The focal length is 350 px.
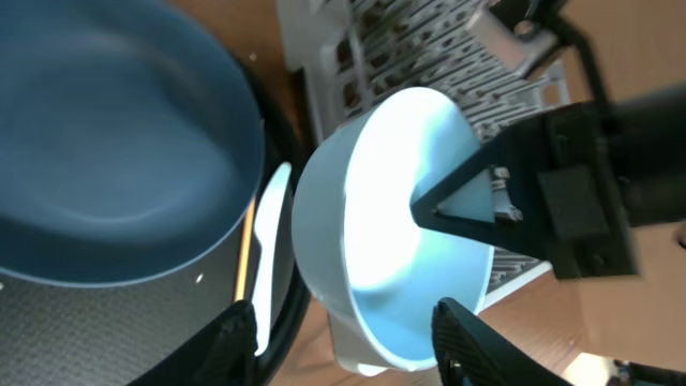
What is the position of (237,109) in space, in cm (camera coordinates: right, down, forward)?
(-9.0, -6.9, 28.9)

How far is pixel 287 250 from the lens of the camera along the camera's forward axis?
337 millimetres

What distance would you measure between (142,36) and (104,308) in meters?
0.20

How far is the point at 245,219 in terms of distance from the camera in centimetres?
31.1

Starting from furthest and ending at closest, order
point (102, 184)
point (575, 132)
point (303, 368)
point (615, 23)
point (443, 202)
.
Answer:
point (615, 23)
point (303, 368)
point (102, 184)
point (443, 202)
point (575, 132)

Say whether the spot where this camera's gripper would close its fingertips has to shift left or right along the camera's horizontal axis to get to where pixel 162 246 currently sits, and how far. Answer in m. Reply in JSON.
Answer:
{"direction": "left", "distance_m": 0.134}

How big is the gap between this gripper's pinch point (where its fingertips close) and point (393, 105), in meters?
0.11

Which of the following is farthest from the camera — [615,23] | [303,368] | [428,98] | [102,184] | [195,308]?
[615,23]

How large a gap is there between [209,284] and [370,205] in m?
0.17

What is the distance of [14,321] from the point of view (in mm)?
215

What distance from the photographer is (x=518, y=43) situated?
0.507 ft

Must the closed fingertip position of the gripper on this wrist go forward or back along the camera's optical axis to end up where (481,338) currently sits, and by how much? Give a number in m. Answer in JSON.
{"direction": "back", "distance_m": 0.027}

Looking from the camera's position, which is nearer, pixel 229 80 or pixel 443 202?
pixel 443 202

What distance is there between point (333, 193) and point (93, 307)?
0.694 feet

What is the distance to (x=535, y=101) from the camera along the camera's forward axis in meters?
0.63

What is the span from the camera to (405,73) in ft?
1.51

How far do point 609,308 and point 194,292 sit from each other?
824 mm

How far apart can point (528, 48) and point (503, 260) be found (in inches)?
17.68

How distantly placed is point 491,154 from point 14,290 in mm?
294

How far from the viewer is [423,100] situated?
0.18m

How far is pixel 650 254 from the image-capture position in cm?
66.4

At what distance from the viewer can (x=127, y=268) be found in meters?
0.23

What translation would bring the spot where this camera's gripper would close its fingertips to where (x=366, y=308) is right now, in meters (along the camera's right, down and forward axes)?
(0.013, 0.033, 0.106)

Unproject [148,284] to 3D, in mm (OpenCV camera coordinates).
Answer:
(-150, 70, 262)

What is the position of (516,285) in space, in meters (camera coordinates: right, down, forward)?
(0.265, 0.145, 0.541)

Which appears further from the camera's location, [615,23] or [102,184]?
[615,23]

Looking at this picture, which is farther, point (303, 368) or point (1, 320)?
point (303, 368)
